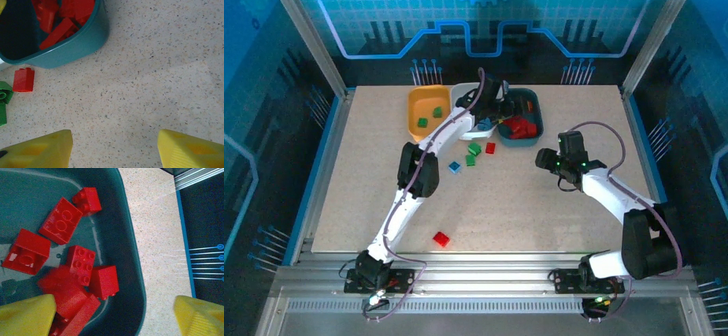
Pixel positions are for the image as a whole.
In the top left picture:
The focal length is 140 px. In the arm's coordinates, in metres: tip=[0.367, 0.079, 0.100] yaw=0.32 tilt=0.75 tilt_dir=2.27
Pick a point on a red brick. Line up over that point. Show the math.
Red brick: pixel (23, 80)
Going straight down, the gripper lands at: (137, 126)
Gap right in the picture ≈ -0.191 m
Gap up in the picture ≈ 0.077 m
Picture right, in the arm's axes = (cos(yaw), sin(yaw)) = (cos(0.32), sin(0.32)) = (0.949, 0.315)
Picture up, in the arm's axes = (-sin(yaw), cos(yaw)) = (-0.315, 0.949)
Move = gap right · picture right + gap up · picture up = -0.191 · (0.949, 0.315) + 0.077 · (-0.315, 0.949) = (-0.206, 0.013) m
Target = tip + move = (0.367, 0.079) + (-0.206, 0.013) = (0.161, 0.092) m
Distance to move = √((-0.206)² + 0.013²) = 0.206 m
Already lined up (within 0.02 m)? 0.206 ≥ 0.02, so no
